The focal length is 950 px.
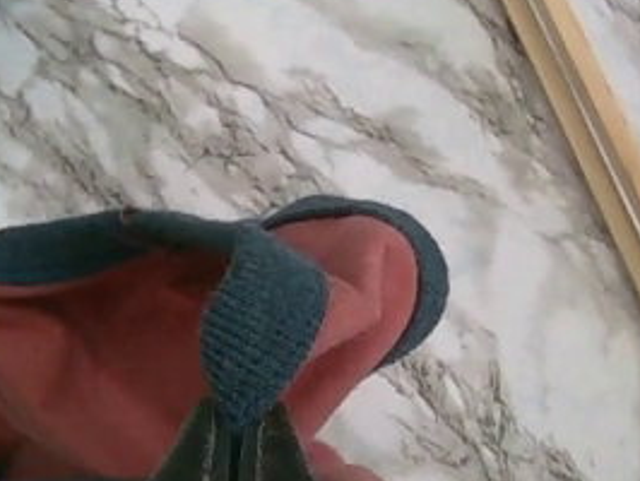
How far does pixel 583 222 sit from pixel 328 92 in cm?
15.8

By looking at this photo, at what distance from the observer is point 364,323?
0.506ft

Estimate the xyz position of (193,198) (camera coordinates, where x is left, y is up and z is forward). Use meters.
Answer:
(0.062, 0.020, 0.459)

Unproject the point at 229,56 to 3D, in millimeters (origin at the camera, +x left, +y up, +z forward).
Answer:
(46, 93, 487)

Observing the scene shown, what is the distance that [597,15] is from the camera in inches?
22.52

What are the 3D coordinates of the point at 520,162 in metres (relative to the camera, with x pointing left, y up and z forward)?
(-0.109, 0.042, 0.524)

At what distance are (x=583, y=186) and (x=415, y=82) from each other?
11.1 centimetres

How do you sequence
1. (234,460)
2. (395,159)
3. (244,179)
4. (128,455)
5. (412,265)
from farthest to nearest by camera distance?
(395,159) > (244,179) > (128,455) > (412,265) > (234,460)

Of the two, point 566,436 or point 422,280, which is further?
point 566,436

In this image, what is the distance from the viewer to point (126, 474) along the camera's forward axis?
212mm

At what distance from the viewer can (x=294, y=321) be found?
0.14m

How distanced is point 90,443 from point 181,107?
277 mm

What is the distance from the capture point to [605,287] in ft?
1.70

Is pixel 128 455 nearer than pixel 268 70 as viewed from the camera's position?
Yes

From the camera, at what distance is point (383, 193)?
0.49m

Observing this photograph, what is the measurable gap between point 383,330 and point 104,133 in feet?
1.06

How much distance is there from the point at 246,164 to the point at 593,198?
0.20 m

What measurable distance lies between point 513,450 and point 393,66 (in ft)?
0.69

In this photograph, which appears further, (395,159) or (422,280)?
(395,159)

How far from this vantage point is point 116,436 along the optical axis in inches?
8.55

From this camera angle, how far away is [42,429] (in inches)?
8.84

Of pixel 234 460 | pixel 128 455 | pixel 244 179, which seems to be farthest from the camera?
pixel 244 179

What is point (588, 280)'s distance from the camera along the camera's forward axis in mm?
517
